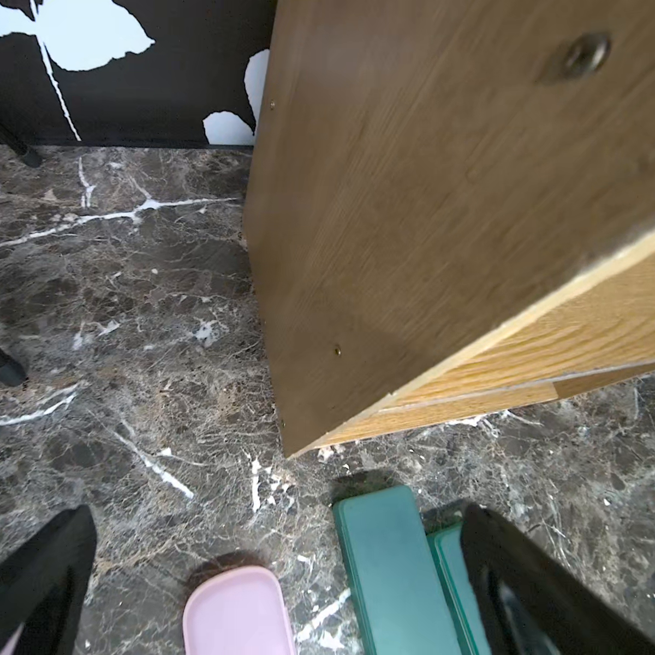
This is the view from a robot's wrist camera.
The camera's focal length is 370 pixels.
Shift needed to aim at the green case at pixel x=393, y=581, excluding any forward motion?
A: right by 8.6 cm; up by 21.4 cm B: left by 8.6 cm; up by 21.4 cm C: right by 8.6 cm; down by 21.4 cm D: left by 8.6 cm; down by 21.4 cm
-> C
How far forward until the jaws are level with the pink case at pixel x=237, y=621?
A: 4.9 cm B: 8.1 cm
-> B
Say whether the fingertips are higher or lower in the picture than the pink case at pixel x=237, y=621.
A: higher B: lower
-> A
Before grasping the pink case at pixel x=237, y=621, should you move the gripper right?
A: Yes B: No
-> B
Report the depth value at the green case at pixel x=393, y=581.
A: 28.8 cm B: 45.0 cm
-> A
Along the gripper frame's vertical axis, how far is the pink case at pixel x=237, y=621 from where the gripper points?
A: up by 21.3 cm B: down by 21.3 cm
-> B
